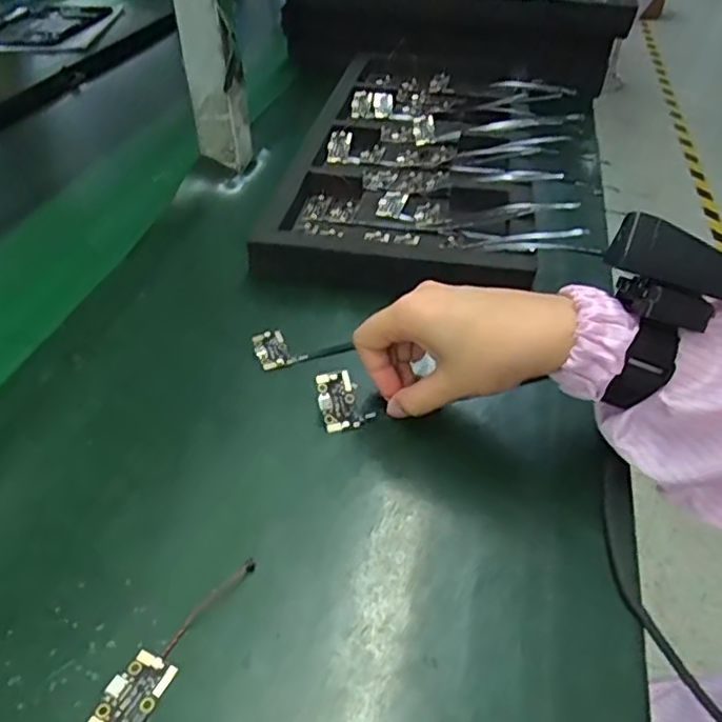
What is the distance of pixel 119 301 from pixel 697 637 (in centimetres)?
106.2

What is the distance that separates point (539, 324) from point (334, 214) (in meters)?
0.283

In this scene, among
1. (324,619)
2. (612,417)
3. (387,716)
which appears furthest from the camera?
(612,417)

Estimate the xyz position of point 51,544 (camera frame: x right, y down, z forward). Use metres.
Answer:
(-0.160, 0.095, 0.324)

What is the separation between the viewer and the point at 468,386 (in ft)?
1.129

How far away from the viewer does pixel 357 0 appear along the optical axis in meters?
0.780

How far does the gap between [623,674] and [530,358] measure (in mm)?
151

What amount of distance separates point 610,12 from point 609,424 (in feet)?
2.038

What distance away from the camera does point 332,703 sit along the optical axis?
0.272 meters

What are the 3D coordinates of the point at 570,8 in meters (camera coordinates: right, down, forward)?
(0.259, -0.434, 0.776)

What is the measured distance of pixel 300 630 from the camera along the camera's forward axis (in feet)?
0.969

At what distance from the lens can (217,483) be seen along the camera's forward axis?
1.166 ft

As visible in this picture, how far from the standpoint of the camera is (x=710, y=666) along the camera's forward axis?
1.016 meters

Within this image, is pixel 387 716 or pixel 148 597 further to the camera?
pixel 148 597

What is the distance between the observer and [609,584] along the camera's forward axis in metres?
0.311

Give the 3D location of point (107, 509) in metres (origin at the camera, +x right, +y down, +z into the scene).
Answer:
(-0.137, 0.081, 0.341)

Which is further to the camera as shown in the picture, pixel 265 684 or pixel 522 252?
pixel 522 252

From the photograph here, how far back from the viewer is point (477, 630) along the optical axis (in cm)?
29.8

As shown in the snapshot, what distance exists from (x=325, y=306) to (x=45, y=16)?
1077 millimetres

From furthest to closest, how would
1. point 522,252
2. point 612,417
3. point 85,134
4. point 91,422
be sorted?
point 85,134, point 522,252, point 91,422, point 612,417

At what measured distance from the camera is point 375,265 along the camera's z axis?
0.474 metres

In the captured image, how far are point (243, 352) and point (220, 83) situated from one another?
0.884 feet

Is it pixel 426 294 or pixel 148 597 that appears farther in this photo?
pixel 426 294
